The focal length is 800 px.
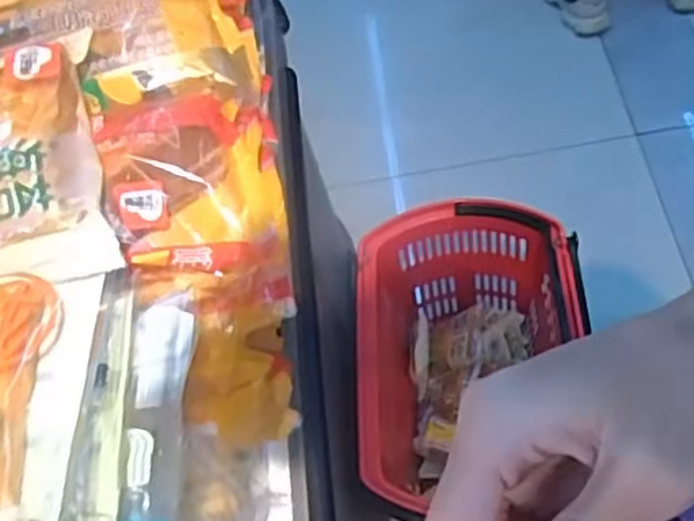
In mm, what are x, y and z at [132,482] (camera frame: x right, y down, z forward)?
(-86, 90, 351)

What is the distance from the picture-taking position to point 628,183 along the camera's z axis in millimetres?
1654

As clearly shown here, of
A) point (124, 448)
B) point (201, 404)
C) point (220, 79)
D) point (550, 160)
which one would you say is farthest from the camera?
point (550, 160)

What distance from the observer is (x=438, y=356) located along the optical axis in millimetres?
1326

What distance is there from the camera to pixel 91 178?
39.3 cm

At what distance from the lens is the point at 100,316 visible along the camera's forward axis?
1.120 ft

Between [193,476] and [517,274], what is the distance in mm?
886

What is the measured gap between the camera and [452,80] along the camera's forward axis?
179.3 cm

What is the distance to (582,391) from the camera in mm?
239

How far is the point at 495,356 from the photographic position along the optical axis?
127.3 centimetres

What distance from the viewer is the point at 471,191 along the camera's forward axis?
172.4cm

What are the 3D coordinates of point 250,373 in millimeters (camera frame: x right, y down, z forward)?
(-58, 70, 521)

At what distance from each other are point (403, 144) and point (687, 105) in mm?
663

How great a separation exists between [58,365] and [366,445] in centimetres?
88.5

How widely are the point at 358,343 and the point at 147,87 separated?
0.79 meters

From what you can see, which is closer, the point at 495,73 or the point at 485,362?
the point at 485,362

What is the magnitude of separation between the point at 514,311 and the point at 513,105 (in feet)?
1.85

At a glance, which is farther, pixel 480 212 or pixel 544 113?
pixel 544 113

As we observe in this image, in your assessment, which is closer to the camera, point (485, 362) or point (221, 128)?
point (221, 128)

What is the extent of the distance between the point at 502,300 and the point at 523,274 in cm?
6.8

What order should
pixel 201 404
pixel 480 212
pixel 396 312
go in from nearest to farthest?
pixel 201 404
pixel 480 212
pixel 396 312

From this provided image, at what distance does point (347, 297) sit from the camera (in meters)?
1.17

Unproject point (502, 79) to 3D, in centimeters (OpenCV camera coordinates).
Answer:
(34.6, -40.3, 174.2)
